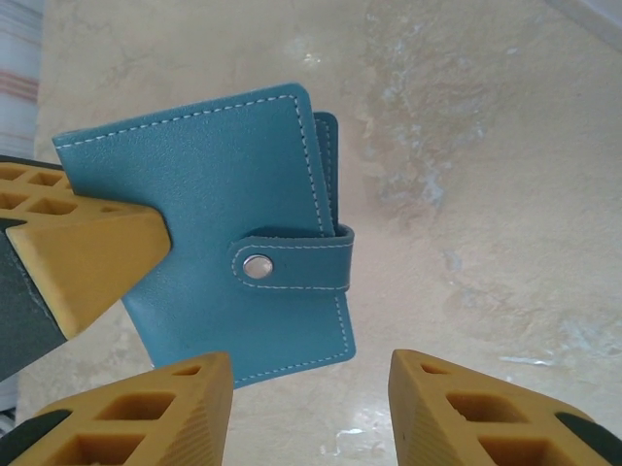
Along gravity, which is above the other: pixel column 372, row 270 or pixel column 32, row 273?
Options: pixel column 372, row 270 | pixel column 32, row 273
pixel column 32, row 273

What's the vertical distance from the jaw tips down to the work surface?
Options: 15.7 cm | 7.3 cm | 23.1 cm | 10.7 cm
15.7 cm

